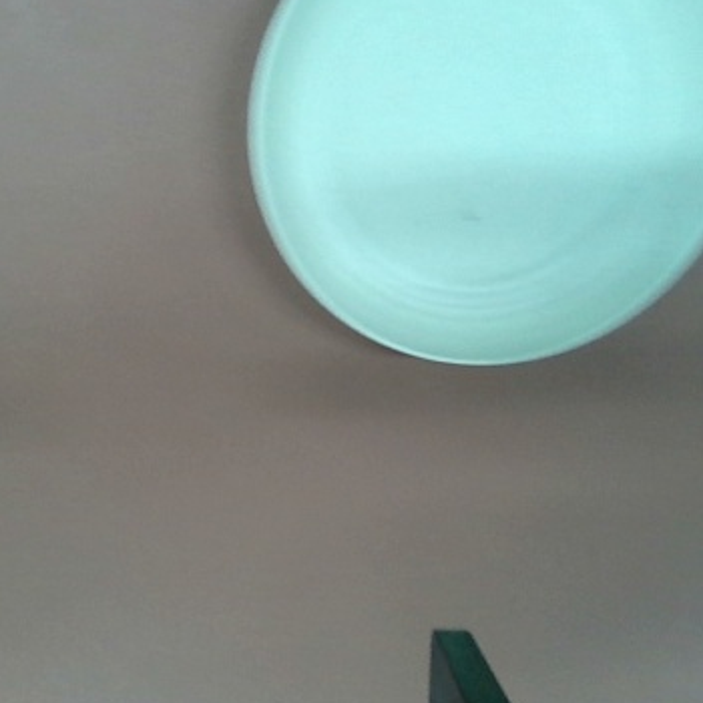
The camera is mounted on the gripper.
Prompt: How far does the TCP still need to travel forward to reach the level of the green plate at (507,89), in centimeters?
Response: 22.2 cm

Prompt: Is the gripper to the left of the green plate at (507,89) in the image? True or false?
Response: True

